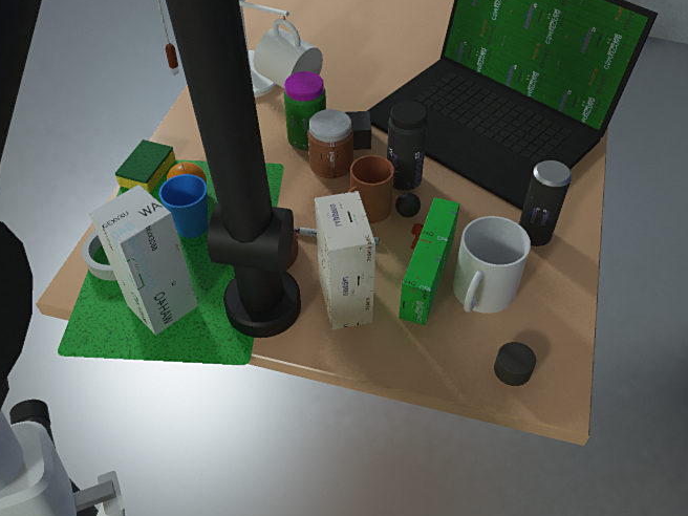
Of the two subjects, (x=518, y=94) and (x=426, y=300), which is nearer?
(x=426, y=300)

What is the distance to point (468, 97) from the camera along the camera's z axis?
4.205ft

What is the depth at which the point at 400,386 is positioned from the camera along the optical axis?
2.968 feet

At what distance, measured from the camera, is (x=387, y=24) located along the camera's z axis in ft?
4.808

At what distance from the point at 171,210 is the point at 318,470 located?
983mm

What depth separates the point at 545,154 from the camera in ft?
3.862

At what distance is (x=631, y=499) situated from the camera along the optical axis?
1.709 m

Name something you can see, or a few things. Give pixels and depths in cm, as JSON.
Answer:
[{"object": "sponge", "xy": [146, 166], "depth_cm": 114.3}, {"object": "box", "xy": [146, 257], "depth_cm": 85.7}, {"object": "ball", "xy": [408, 205], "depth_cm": 107.3}, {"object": "mug", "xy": [485, 277], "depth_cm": 92.3}]

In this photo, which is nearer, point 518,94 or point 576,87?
point 576,87

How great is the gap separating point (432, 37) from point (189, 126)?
541mm

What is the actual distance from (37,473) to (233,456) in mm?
1474

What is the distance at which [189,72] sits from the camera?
0.639 meters

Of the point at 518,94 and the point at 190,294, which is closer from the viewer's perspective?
the point at 190,294

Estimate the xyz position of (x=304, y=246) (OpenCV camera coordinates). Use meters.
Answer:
(-0.061, -0.017, 1.064)

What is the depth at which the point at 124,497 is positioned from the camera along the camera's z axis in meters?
1.719

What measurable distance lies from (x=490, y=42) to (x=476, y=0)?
0.077 meters

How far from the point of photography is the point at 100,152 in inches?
101.18

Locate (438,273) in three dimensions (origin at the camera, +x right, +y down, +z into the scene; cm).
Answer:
(13.2, 2.1, 96.3)
